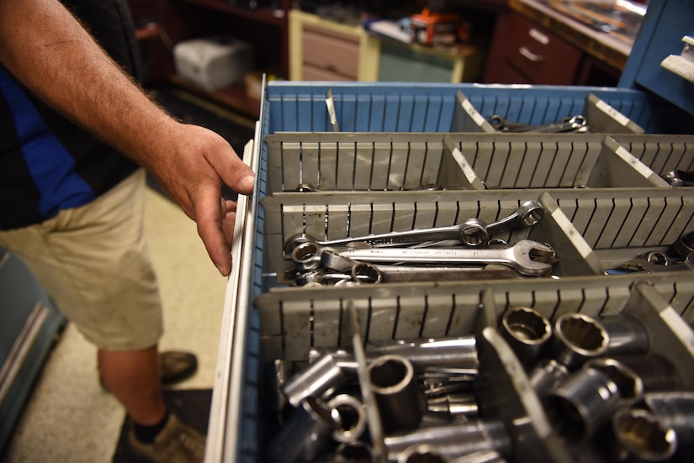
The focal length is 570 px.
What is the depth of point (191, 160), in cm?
51.2
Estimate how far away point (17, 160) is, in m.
0.622
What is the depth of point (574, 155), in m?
0.576
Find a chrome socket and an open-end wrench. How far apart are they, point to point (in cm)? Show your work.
Chrome socket: at (434, 353), depth: about 40.2 cm
Open-end wrench: at (440, 257), depth: about 48.1 cm
Gap across the image: about 6.7 cm
Depth gap = 48.1 - 40.2 = 7.9 cm
Total distance = sqrt(gap across the image^2 + depth gap^2) = sqrt(6.7^2 + 7.9^2) = 10.4 cm
